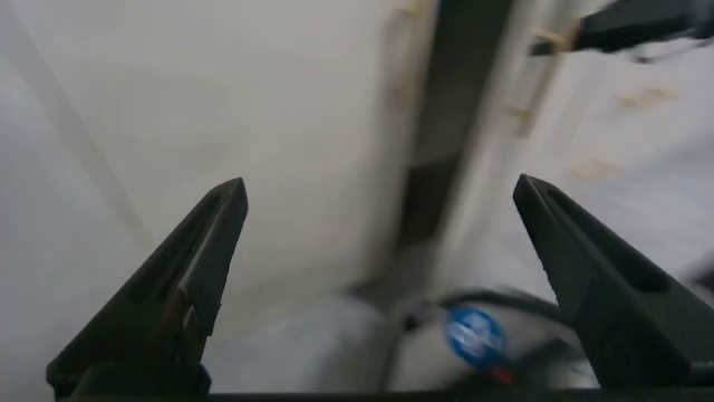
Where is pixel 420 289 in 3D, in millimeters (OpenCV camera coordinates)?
(156, 202, 892)

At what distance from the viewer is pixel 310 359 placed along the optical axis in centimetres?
76.1

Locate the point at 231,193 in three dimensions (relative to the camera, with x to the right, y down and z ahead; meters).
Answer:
(-0.040, -0.004, 0.116)

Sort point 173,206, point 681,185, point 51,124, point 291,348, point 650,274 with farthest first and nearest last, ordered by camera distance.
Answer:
point 681,185, point 291,348, point 173,206, point 51,124, point 650,274

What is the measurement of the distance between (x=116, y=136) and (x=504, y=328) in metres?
0.61

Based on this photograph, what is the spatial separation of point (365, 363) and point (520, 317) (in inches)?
13.03

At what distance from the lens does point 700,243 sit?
3.561 feet

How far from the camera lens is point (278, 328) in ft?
2.59

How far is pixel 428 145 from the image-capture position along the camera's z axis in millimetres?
631

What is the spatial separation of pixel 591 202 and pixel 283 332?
98.6 centimetres

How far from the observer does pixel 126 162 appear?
15.83 inches

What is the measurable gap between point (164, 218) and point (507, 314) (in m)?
0.55

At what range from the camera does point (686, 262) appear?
1034mm

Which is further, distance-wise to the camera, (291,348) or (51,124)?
(291,348)

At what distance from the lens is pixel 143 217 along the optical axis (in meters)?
0.46

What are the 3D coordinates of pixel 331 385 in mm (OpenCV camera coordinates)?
(-49, 364, 742)

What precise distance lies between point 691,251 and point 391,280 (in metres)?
0.92

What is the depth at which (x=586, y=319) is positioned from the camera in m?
0.09

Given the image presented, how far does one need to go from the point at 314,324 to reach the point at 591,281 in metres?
0.77

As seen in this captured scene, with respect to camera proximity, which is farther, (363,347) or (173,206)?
(363,347)

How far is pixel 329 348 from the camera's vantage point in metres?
0.78

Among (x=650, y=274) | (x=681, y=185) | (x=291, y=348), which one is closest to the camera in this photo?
(x=650, y=274)

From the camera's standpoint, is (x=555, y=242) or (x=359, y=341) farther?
(x=359, y=341)
